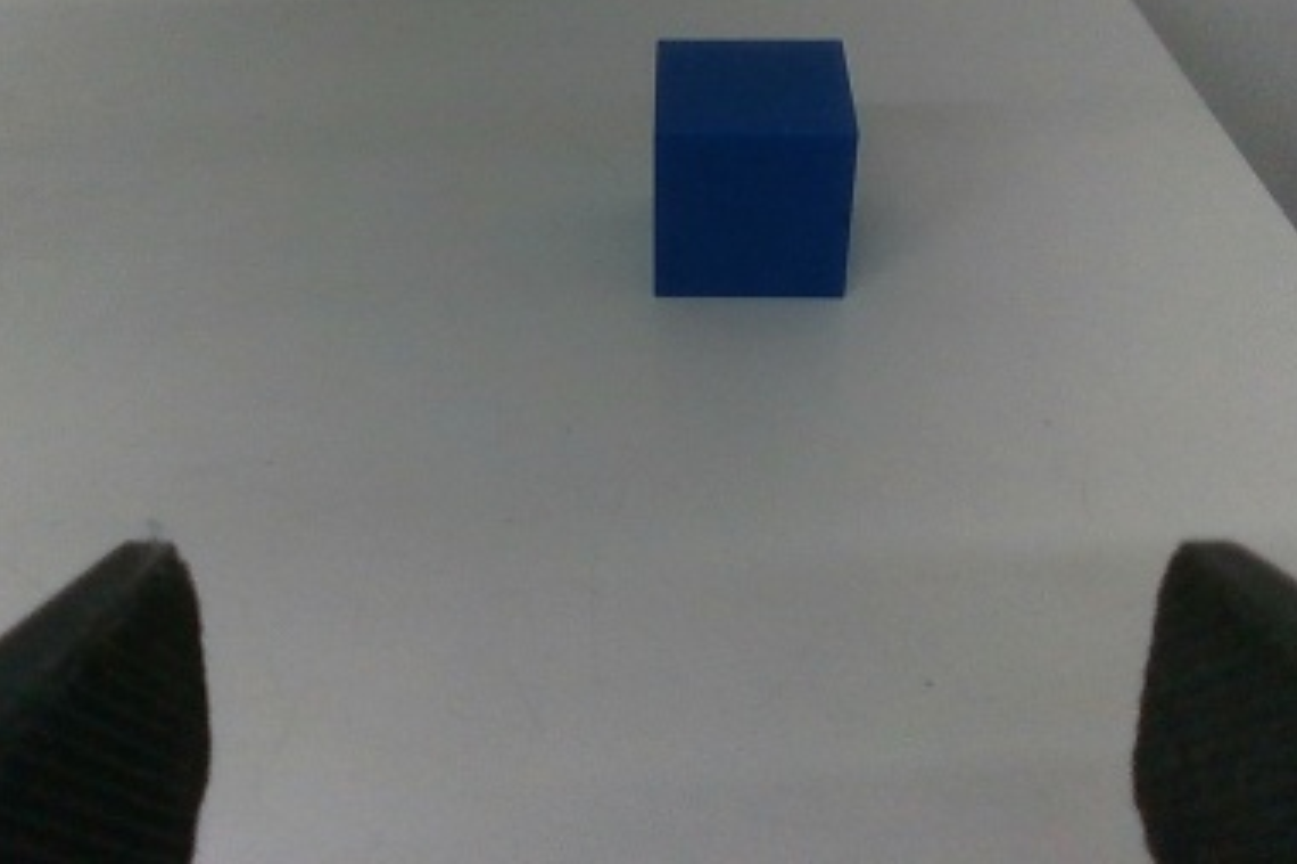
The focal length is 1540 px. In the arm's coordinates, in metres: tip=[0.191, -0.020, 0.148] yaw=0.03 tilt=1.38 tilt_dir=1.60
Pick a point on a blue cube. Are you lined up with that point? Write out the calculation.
Blue cube: pixel (752, 165)
Going straight down, the gripper lands: below the picture
Error right in the picture ≈ 0.030 m
Error up in the picture ≈ 0.242 m
Picture right, in the arm's axes = (cos(yaw), sin(yaw)) = (cos(0.03), sin(0.03)) = (1.000, 0.030)
Picture up, in the arm's axes = (-sin(yaw), cos(yaw)) = (-0.030, 1.000)
Move = error right · picture right + error up · picture up = 0.030 · (1.000, 0.030) + 0.242 · (-0.030, 1.000) = (0.023, 0.243) m
New position = tip + move = (0.191, -0.020) + (0.023, 0.243) = (0.214, 0.223) m
Length of the move = √(0.023² + 0.243²) = 0.244 m
Lined up (within 0.02 m)? 0.244 ≥ 0.02, so no
